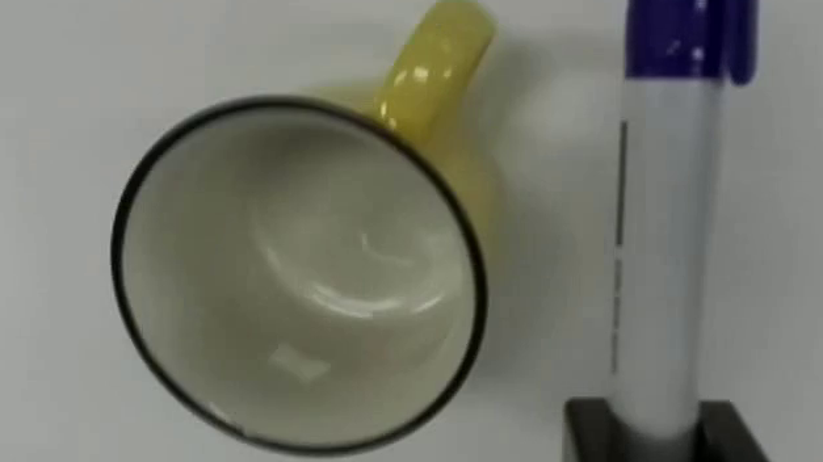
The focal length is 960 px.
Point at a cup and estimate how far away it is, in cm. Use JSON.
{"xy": [305, 213], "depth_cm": 31.4}
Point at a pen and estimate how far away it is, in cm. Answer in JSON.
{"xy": [691, 29], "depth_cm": 14.0}
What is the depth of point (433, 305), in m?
0.32
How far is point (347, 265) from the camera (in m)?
0.32
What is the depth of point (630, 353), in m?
0.15
